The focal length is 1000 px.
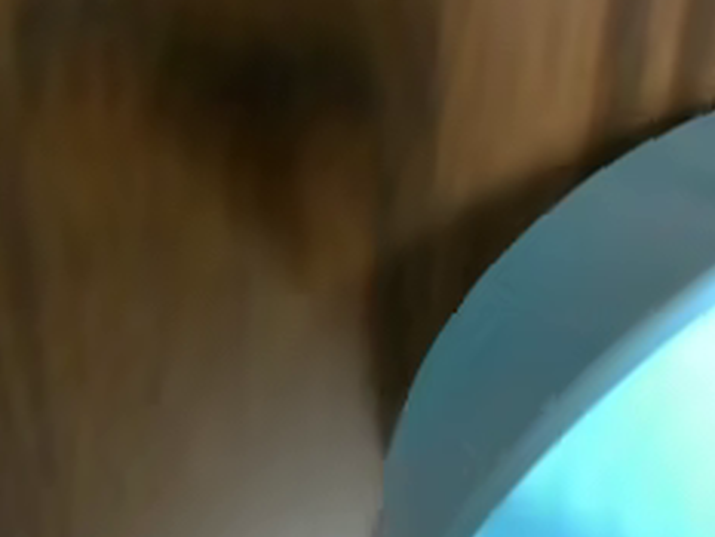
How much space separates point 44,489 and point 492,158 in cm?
6.9

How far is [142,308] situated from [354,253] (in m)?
0.03

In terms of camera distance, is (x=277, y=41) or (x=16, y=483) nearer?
(x=277, y=41)

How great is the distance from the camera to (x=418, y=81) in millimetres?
105

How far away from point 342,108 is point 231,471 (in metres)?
0.05

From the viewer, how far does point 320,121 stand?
0.11 m

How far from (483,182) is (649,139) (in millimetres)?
18

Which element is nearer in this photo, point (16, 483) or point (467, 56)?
point (467, 56)

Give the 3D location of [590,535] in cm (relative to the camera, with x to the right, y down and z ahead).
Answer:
(2.9, 3.3, 12.2)

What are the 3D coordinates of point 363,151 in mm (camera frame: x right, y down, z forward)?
(1, -12, 108)

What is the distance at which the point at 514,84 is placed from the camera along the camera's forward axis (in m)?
0.10

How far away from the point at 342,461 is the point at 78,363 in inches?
1.34

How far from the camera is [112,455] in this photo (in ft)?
0.40

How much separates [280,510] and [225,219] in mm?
40

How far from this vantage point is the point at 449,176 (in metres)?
0.11

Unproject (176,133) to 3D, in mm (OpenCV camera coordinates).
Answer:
(-19, -14, 107)

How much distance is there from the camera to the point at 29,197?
0.11m

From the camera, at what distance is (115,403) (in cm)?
12.0

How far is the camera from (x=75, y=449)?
0.12m

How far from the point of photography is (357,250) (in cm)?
11.2
